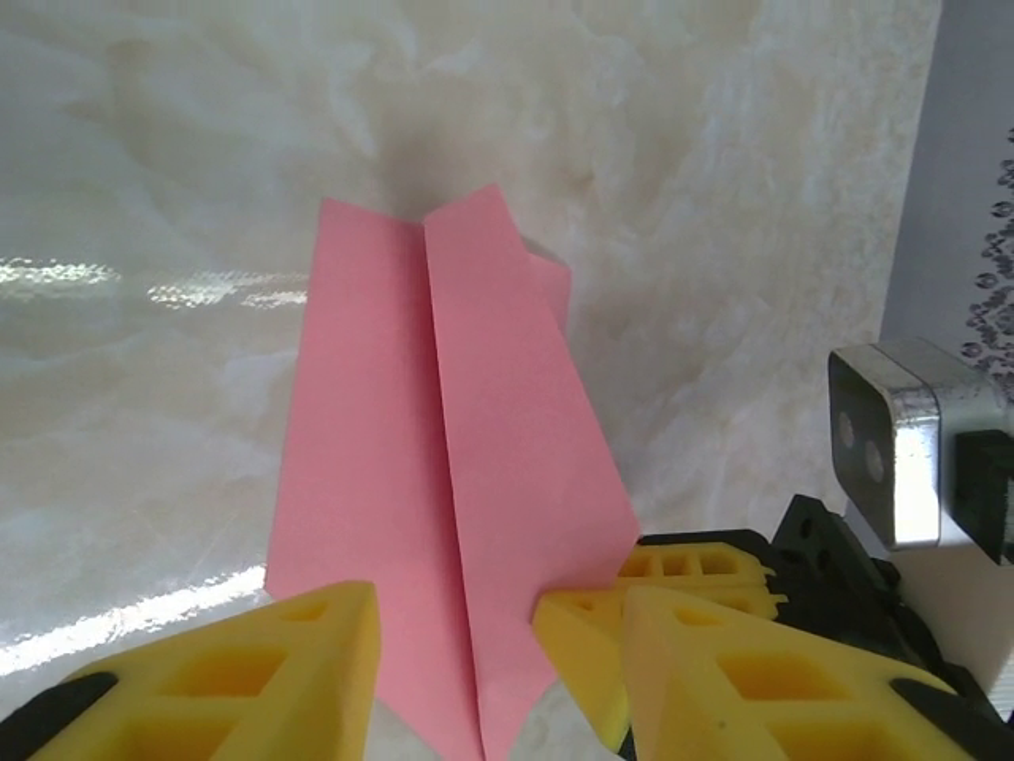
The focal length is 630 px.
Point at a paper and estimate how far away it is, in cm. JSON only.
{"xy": [371, 490], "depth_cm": 17.1}
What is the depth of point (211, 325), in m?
0.13
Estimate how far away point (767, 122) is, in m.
0.29
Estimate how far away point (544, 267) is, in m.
0.20
